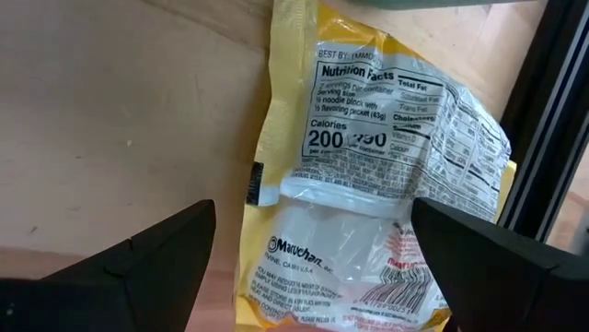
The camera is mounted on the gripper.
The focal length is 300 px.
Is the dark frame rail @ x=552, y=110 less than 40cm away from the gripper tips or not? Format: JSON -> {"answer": true}
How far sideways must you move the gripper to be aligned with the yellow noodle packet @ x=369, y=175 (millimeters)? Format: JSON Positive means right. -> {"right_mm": 16}
